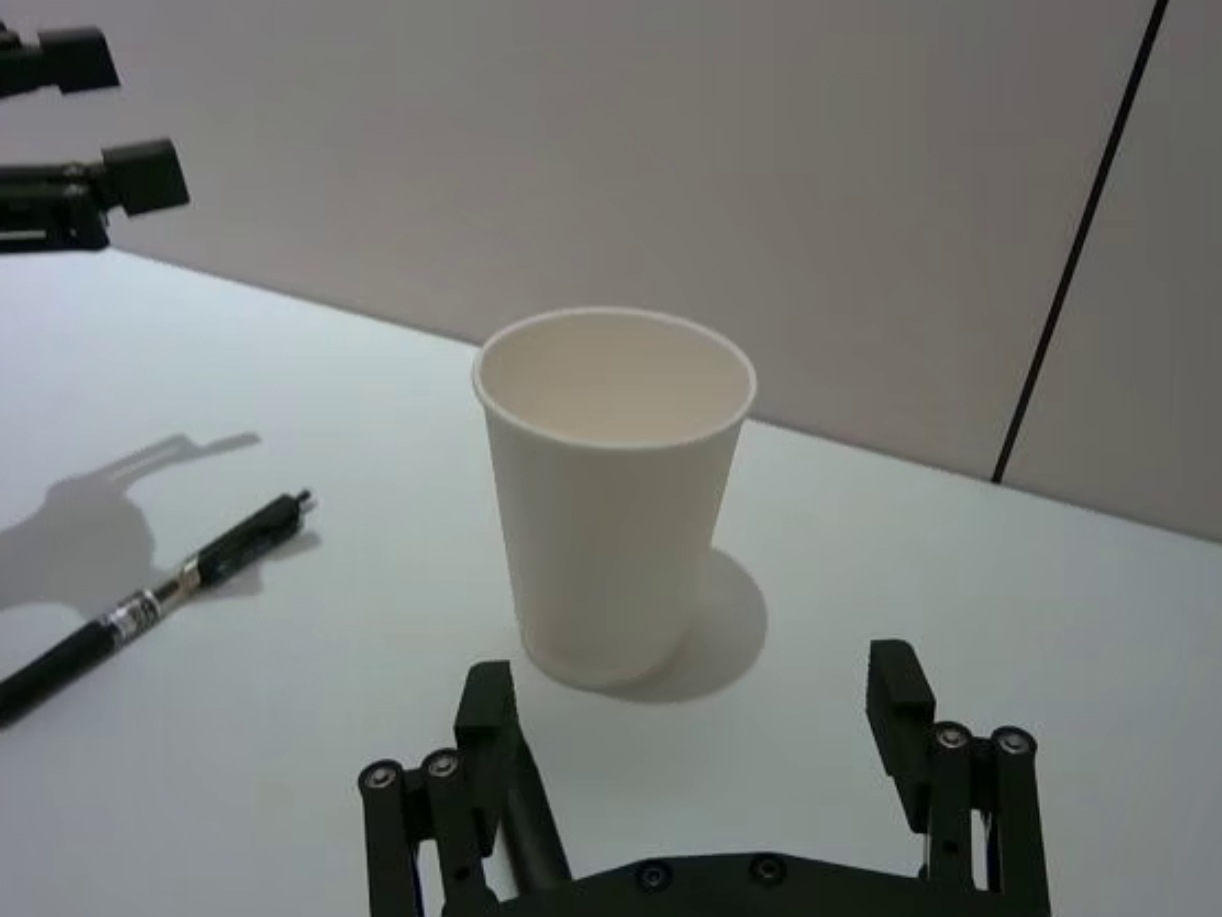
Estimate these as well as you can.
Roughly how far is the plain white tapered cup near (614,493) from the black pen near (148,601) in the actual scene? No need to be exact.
around 192 mm
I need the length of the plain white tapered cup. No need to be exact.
around 130 mm
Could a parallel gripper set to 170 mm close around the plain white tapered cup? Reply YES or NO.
YES
